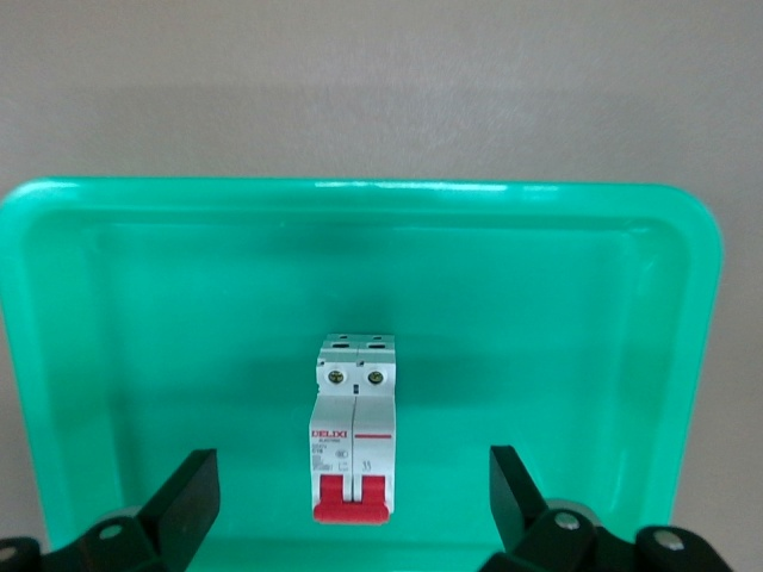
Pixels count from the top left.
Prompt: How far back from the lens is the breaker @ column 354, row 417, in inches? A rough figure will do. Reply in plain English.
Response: Looking through the camera, the breaker @ column 354, row 417 is about 8 in away.

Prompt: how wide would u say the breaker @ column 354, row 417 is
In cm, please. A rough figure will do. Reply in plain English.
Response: The real-world width of the breaker @ column 354, row 417 is close to 3 cm.

